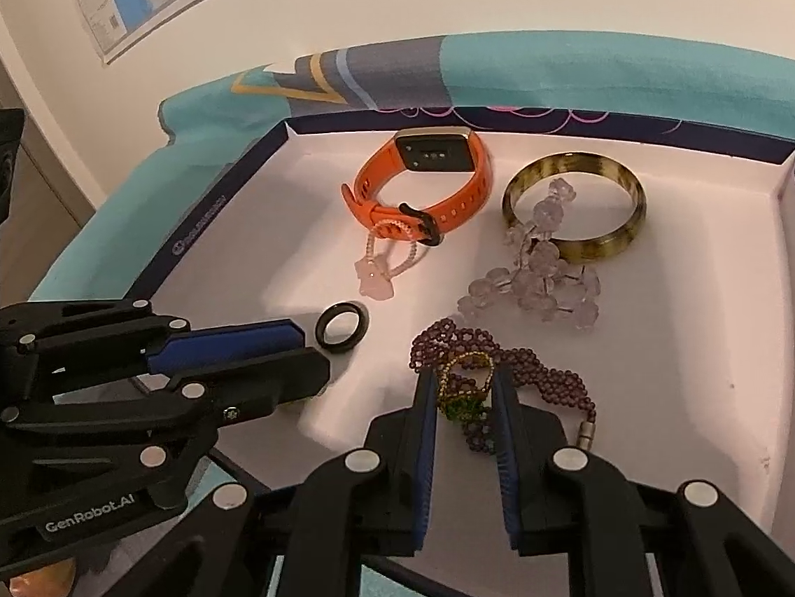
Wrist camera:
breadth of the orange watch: 0.066 m
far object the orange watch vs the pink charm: the orange watch
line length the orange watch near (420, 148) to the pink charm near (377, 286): 0.078 m
